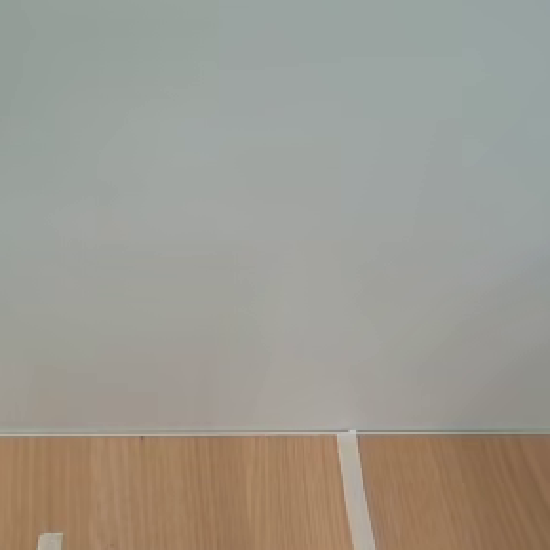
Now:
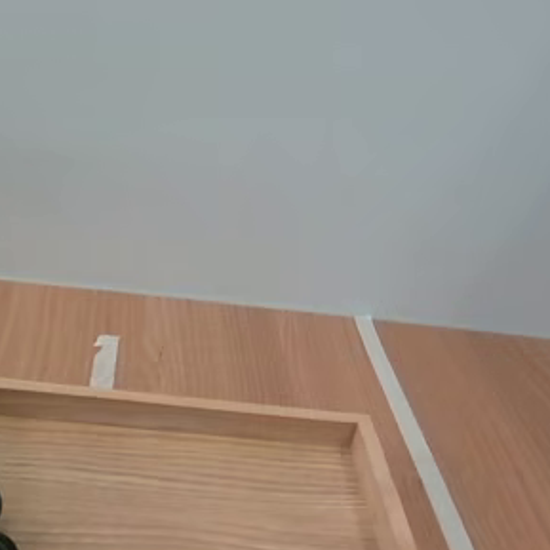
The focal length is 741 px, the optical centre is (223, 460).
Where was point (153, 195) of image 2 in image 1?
[81, 361]
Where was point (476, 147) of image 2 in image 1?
[491, 294]
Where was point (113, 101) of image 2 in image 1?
[11, 291]
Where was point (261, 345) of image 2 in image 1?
[224, 517]
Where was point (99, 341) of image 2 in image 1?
[40, 547]
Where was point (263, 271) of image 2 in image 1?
[226, 407]
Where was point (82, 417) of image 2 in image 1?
out of view
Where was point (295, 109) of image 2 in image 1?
[252, 279]
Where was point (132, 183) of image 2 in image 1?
[53, 354]
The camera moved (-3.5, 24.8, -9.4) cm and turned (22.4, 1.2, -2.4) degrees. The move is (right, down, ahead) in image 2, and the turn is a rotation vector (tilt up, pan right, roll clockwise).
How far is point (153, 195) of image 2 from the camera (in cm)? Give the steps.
In image 1: (81, 361)
Lens distortion: small
Without the rotation = (81, 361) rotated by (-22.4, -1.2, 2.4) degrees = (59, 649)
Disparity in y = 649 - 195 = 454 px
Pixels from centre = 649 - 460 = 189 px
Depth = (focal length * move down - pixels from centre * move ahead) / disparity = (741 * 24.8 - 189 * (-9.4)) / 454 = (18376.8 - (-1776.6)) / 454 = 20153.4 / 454 = 44.4 cm
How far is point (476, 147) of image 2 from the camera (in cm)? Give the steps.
In image 1: (491, 294)
Lens distortion: small
Without the rotation = (491, 294) rotated by (-22.4, -1.2, 2.4) degrees = (472, 599)
Disparity in y = 599 - 147 = 452 px
Pixels from centre = 599 - 460 = 139 px
Depth = (focal length * move down - pixels from centre * move ahead) / disparity = (741 * 24.8 - 139 * (-9.4)) / 452 = (18376.8 - (-1306.6)) / 452 = 19683.4 / 452 = 43.5 cm
